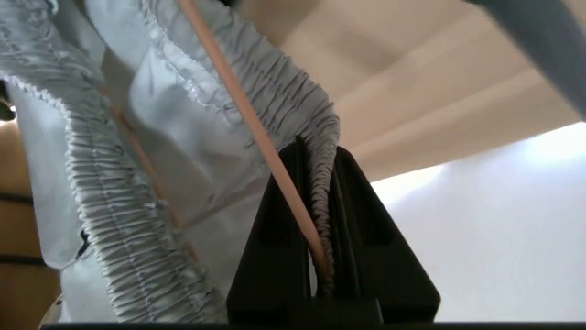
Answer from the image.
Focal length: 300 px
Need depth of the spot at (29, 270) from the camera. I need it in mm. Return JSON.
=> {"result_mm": 784}
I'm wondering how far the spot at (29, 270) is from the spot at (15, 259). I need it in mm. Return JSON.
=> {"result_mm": 45}
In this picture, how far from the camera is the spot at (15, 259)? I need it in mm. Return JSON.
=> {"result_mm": 770}
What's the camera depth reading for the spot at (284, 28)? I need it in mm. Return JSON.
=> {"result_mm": 488}
